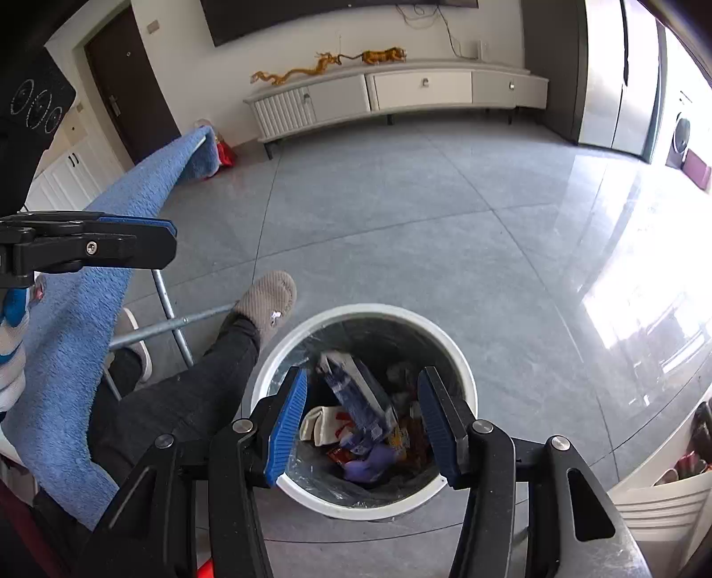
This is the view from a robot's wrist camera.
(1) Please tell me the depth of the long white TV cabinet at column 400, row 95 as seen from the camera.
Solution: Around 1142 mm
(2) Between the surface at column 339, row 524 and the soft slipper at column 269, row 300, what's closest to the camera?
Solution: The surface at column 339, row 524
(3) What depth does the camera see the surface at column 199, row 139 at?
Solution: Around 349 mm
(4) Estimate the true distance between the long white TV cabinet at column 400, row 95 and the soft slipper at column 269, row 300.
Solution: Around 1292 mm
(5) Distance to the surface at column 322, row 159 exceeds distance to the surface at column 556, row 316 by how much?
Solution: Around 654 mm
